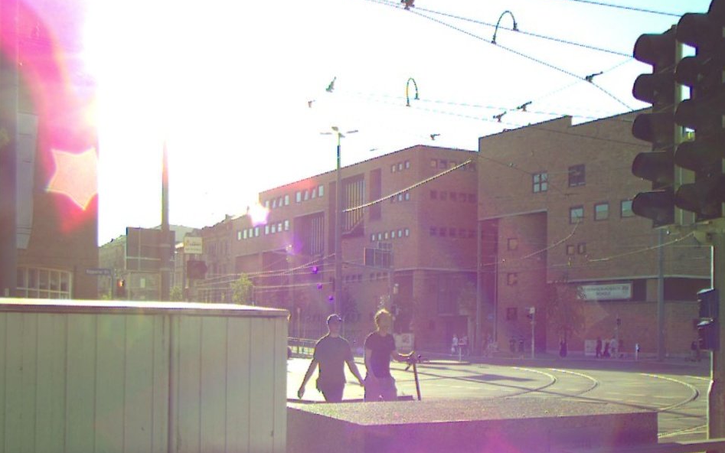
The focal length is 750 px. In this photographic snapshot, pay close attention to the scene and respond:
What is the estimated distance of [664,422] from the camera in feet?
42.5

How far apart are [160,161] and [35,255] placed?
25.9ft

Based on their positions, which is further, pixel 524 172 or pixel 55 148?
pixel 524 172

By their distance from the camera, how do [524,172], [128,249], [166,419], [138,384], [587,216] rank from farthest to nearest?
[524,172], [587,216], [128,249], [138,384], [166,419]

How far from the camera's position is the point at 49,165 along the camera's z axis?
1067 inches

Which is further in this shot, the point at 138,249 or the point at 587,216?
the point at 587,216

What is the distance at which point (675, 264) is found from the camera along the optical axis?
62.7 metres

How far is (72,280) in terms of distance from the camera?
27000 millimetres

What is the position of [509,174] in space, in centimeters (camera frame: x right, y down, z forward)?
(1443, -469, 7579)

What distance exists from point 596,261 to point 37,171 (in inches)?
2043

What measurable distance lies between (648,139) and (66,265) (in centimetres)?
2759

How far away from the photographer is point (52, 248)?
2681 centimetres

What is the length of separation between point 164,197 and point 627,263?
45.0 m

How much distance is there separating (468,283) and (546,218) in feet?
30.7

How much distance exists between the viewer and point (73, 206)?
27387 mm

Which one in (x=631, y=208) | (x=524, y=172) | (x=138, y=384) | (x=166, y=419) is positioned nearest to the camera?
(x=631, y=208)

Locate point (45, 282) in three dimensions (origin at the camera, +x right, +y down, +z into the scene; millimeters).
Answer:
(-11956, 2041, 28154)

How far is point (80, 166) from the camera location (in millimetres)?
27672

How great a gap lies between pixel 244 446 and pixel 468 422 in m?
5.12

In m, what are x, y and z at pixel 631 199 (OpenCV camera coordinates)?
(1.91, -0.18, 5.48)

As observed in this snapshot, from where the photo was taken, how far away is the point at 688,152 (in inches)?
198

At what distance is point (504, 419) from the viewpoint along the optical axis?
503 inches

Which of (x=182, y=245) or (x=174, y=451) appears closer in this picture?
(x=174, y=451)
